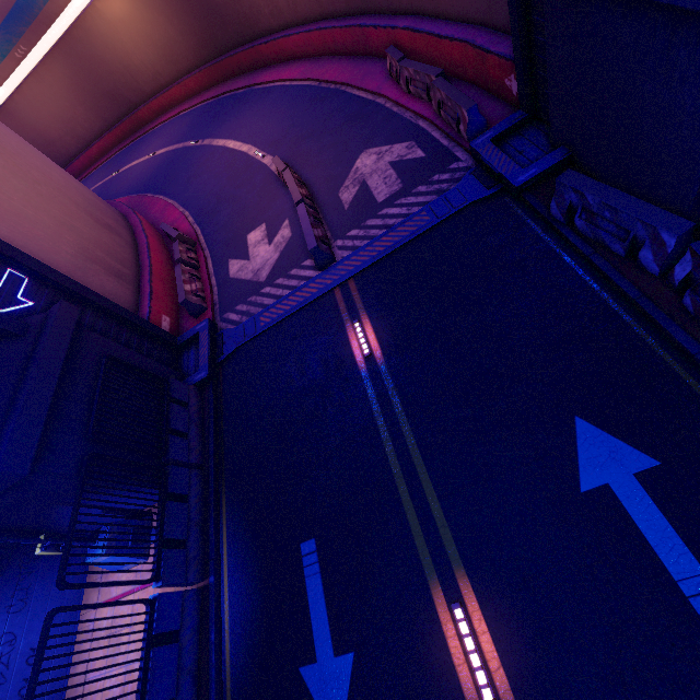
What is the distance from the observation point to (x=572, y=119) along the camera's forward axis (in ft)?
23.7

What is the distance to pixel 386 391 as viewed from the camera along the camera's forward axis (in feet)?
25.8

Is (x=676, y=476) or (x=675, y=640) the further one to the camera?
(x=676, y=476)

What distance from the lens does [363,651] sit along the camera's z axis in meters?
5.84

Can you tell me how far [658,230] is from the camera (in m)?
5.59

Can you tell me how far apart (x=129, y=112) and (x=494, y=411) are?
43.9 m

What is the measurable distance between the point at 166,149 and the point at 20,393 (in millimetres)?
26512

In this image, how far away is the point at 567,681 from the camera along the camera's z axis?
15.0ft

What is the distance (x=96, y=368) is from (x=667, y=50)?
12.4 meters

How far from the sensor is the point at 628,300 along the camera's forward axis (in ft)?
20.6

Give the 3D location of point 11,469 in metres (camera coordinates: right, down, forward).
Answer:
(-6.08, 2.15, 6.29)

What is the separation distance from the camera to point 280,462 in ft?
27.6

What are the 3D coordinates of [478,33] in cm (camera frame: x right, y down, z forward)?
(370, -912, 1009)

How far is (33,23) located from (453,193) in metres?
39.9

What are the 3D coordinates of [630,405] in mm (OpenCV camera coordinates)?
(4477, 882, 5586)

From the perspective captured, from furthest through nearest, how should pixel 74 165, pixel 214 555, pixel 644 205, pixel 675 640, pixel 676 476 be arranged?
pixel 74 165, pixel 214 555, pixel 644 205, pixel 676 476, pixel 675 640

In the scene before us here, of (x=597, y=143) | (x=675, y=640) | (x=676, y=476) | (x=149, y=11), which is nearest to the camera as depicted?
(x=675, y=640)

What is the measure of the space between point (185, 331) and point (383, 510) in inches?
392

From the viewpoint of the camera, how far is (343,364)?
880 cm

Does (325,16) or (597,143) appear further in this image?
(325,16)

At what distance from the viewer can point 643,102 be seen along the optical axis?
543 cm

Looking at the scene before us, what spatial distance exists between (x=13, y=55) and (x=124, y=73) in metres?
9.29

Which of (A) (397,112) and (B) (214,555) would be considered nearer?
(B) (214,555)
